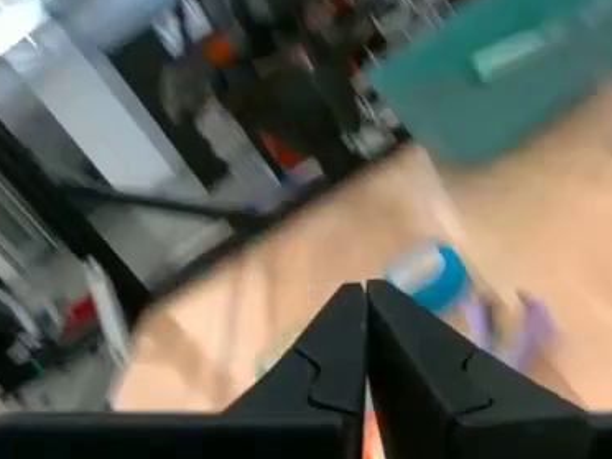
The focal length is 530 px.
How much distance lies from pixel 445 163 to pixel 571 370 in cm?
35.1

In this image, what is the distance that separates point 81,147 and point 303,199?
436.9 centimetres

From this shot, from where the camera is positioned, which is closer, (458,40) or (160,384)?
(160,384)

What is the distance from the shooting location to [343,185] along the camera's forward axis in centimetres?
74.1

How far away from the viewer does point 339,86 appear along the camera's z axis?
0.398m

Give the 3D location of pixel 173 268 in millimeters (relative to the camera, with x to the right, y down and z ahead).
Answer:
(-203, 60, 824)

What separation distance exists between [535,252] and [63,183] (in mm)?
605

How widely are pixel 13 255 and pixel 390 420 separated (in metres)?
5.170

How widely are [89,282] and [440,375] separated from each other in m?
0.762

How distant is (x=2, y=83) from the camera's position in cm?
432.8

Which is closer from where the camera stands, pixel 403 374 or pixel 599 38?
pixel 403 374

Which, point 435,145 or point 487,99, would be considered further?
point 435,145

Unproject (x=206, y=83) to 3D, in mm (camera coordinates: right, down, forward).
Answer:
(-67, -98, 354)

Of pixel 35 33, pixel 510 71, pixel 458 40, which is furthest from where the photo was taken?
pixel 35 33

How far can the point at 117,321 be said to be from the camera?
731 millimetres

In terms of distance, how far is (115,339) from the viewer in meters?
0.714

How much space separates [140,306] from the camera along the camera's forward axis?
79.6 cm

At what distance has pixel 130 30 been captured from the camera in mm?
4274

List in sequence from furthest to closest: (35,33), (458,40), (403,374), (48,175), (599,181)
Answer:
(35,33), (48,175), (458,40), (599,181), (403,374)

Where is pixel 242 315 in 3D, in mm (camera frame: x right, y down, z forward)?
(-70, 94, 591)

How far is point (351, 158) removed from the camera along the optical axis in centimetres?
73.4

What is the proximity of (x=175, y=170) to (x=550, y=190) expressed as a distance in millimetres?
4574

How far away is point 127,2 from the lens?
422.2 cm
